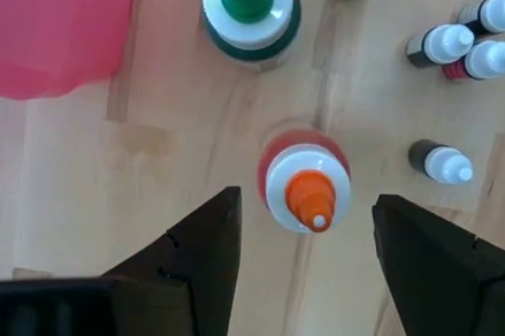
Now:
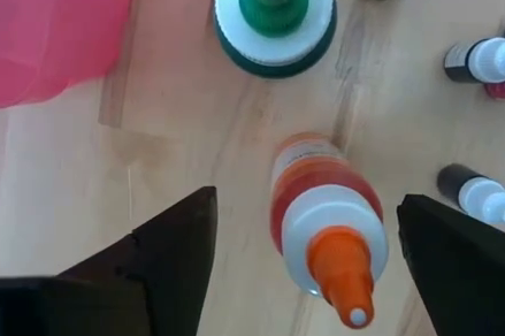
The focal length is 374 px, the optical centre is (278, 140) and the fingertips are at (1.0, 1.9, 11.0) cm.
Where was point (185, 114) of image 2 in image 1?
[183, 108]
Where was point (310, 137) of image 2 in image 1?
[294, 122]
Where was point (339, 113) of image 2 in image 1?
[318, 100]
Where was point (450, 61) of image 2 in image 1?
[411, 48]
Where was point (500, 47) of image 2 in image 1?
[446, 32]
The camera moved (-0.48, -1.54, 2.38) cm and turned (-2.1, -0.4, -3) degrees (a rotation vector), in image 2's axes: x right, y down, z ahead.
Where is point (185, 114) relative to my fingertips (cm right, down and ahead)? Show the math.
In image 1: (183, 108)
Lens distortion: small
Without the rotation = (183, 108) rotated by (2.1, 0.4, 3) degrees = (188, 89)
Parallax in y = 89 - 114 = -25 px
Pixels from centre = 89 - 140 = -51 px
Depth = (focal length × move down - pixels from centre × move ahead) / parallax = (374 × (-1.54) - (-51) × 2.38) / (-25) = (-575.96 - (-121.38)) / (-25) = -454.58 / (-25) = 18.2 cm
Right of the camera = (x - centre x) × depth / focal length = (185 - 278) × 18.2 / 374 = -4.5 cm
Down from the camera = (y - centre y) × depth / focal length = (114 - 140) × 18.2 / 374 = -1.3 cm
From the fingertips = (right, down, depth) - fingertips = (-4.5, -1.3, 18.2) - (1.0, 1.9, 11.0) = (-5.5, -3.2, 7.2) cm
Between the fingers? no
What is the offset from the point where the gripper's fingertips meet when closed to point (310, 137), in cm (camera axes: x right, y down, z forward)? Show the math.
In image 1: (294, 122)
Lens distortion: small
Without the rotation = (294, 122) rotated by (2.1, 0.4, 3) degrees = (298, 109)
Parallax in y = 109 - 137 = -28 px
Pixels from centre = 109 - 140 = -31 px
Depth = (focal length × move down - pixels from centre × move ahead) / parallax = (374 × (-1.54) - (-31) × 2.38) / (-28) = (-575.96 - (-73.78)) / (-28) = -502.18 / (-28) = 17.9 cm
Right of the camera = (x - centre x) × depth / focal length = (310 - 278) × 17.9 / 374 = 1.5 cm
Down from the camera = (y - centre y) × depth / focal length = (137 - 140) × 17.9 / 374 = -0.1 cm
From the fingertips = (right, down, depth) - fingertips = (1.5, -0.1, 17.9) - (1.0, 1.9, 11.0) = (0.5, -2.0, 6.9) cm
Between the fingers? no
